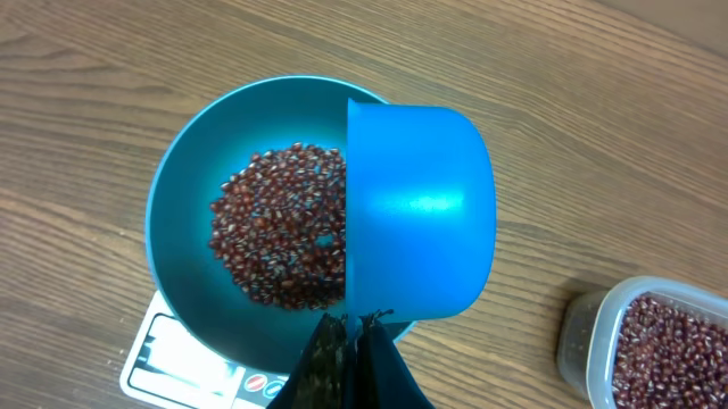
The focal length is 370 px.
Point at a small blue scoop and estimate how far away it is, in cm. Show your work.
Pixel: (421, 191)
Edge pixels: (347, 211), (495, 212)
Size in pixels = √((495 − 347)² + (212 − 211)²) = 148 px
Real size ≈ 4.1 cm
Depth = focal length × real size ÷ size in pixels = 370 × 4.1 ÷ 148 = 10.2 cm
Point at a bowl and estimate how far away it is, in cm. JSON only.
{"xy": [287, 109], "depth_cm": 23.9}
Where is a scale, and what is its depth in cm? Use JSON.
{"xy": [178, 375], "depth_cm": 25.9}
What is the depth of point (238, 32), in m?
0.320
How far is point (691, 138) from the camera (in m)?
0.374
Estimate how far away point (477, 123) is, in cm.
34.1
